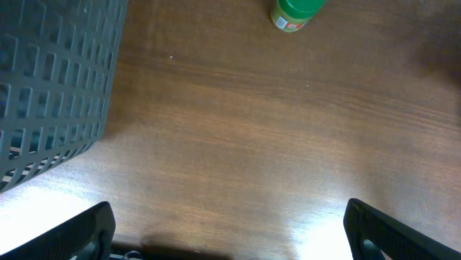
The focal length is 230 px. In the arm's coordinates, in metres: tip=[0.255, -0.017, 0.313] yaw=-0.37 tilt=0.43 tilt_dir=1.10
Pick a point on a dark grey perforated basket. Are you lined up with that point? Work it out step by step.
Dark grey perforated basket: at (61, 33)
Spot straight below the gripper: (223, 144)
Error right in the image ≈ -0.162 m
Error up in the image ≈ 0.125 m
Image right, in the arm's axes = (cos(yaw), sin(yaw)) = (cos(-0.37), sin(-0.37)) = (0.932, -0.362)
Image up, in the arm's axes = (-sin(yaw), cos(yaw)) = (0.362, 0.932)
Move = error right × image right + error up × image up = -0.162 × (0.932, -0.362) + 0.125 × (0.362, 0.932) = (-0.106, 0.175) m
Goal = tip + move = (0.255, -0.017) + (-0.106, 0.175) = (0.149, 0.158) m
Length of the move = √((-0.106)² + 0.175²) = 0.205 m
Lined up (within 0.02 m)? 0.205 ≥ 0.02, so no
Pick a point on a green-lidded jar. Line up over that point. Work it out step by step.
Green-lidded jar: at (293, 11)
Spot straight below the gripper: (223, 144)
Error right in the image ≈ 0.103 m
Error up in the image ≈ 0.203 m
Image right, in the arm's axes = (cos(yaw), sin(yaw)) = (cos(-0.37), sin(-0.37)) = (0.932, -0.362)
Image up, in the arm's axes = (-sin(yaw), cos(yaw)) = (0.362, 0.932)
Move = error right × image right + error up × image up = 0.103 × (0.932, -0.362) + 0.203 × (0.362, 0.932) = (0.169, 0.152) m
Goal = tip + move = (0.255, -0.017) + (0.169, 0.152) = (0.424, 0.135) m
Length of the move = √(0.169² + 0.152²) = 0.227 m
Already lined up (within 0.02 m)? 0.227 ≥ 0.02, so no
